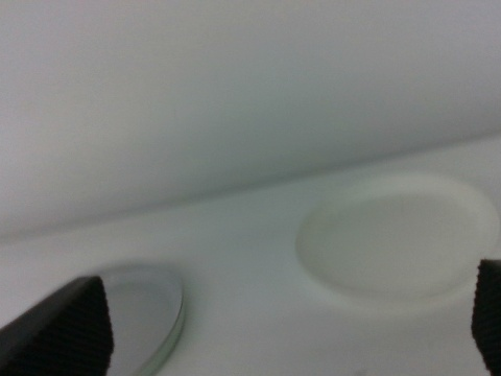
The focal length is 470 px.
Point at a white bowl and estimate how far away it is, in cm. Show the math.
Position in the image: (399, 242)
Endpoints: (296, 237), (498, 237)
Size in pixels = 498 − 296 = 202 px
Real size ≈ 19.0 cm
Depth = focal length × real size ÷ size in pixels = 470 × 19.0 ÷ 202 = 44.2 cm
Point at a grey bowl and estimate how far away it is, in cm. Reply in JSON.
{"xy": [142, 306], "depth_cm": 45.3}
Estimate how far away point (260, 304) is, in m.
0.43
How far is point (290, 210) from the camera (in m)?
0.56
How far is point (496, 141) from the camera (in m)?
0.57
